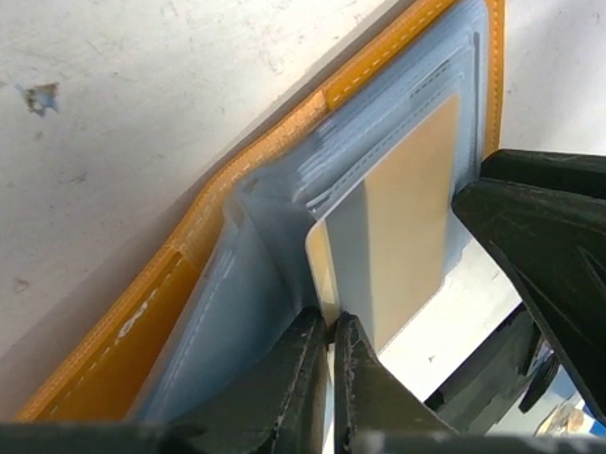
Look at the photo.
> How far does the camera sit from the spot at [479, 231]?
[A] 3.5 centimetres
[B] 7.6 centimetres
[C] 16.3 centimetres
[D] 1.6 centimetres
[C] 16.3 centimetres
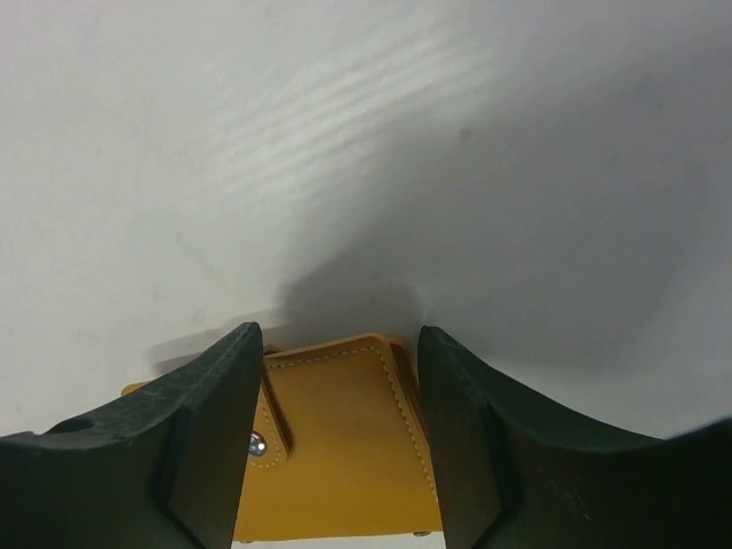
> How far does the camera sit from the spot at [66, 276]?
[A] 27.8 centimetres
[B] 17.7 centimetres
[B] 17.7 centimetres
